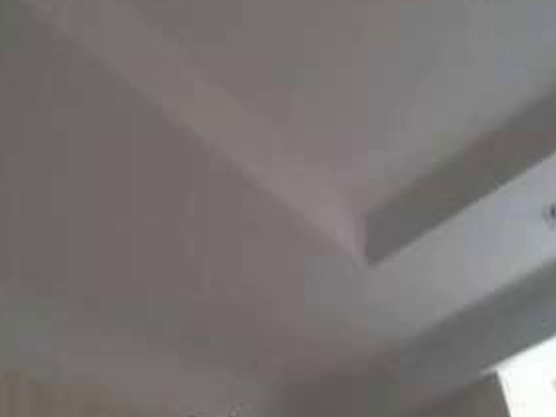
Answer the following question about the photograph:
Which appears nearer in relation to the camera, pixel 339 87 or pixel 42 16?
pixel 42 16

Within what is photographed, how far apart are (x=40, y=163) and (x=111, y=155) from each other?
22.6 cm

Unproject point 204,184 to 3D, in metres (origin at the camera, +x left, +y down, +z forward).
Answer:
(0.260, -0.061, 2.247)

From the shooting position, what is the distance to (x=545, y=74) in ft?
8.22

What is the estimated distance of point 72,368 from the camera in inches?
101.28

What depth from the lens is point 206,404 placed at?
10.366ft

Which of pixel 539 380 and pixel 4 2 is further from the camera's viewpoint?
pixel 539 380

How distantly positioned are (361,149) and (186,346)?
1.14m

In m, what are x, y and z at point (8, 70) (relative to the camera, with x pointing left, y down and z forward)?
(0.733, -0.285, 1.677)

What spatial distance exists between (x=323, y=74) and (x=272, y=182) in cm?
34.8

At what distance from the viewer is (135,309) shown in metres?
2.72

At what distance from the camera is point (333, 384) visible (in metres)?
3.84

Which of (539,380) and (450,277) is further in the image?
(539,380)

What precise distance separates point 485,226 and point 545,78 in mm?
592

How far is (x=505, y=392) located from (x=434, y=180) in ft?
4.34

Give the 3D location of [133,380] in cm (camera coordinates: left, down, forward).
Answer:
(65.1, 58.3, 281.8)

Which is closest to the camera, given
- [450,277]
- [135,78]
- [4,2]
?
[4,2]

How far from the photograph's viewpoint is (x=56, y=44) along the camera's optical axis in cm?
167.0

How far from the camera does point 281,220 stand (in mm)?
2506

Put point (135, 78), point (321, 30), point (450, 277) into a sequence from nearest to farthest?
point (135, 78), point (321, 30), point (450, 277)

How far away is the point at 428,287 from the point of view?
10.556 feet

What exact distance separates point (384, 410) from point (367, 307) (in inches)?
30.01

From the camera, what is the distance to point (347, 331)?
3378mm
